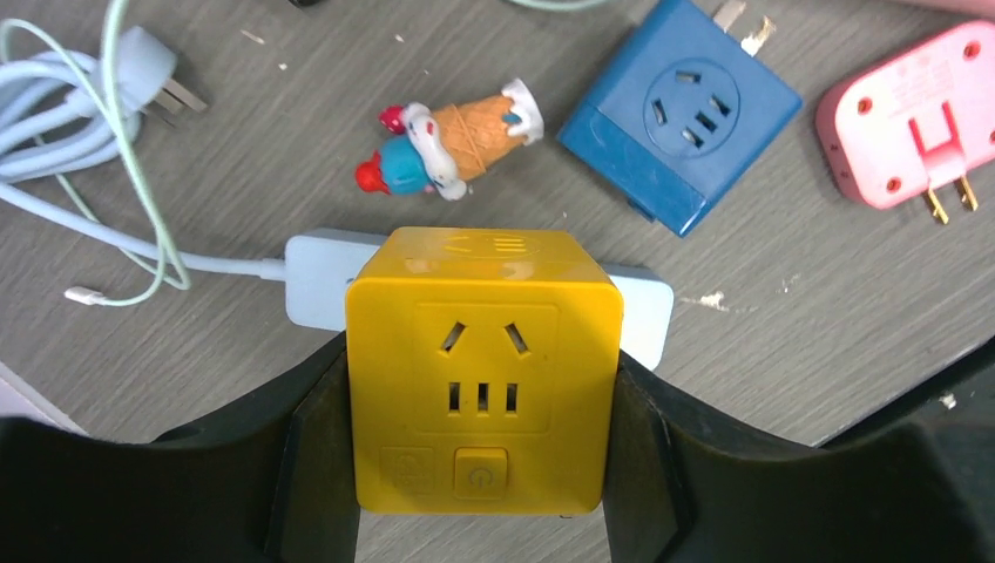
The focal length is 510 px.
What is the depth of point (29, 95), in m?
0.221
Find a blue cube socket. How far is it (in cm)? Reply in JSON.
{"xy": [685, 110], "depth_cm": 16.6}
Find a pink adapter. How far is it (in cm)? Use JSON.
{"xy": [906, 116], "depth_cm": 20.0}
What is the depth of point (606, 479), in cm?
11.3
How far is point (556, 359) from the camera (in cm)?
10.7
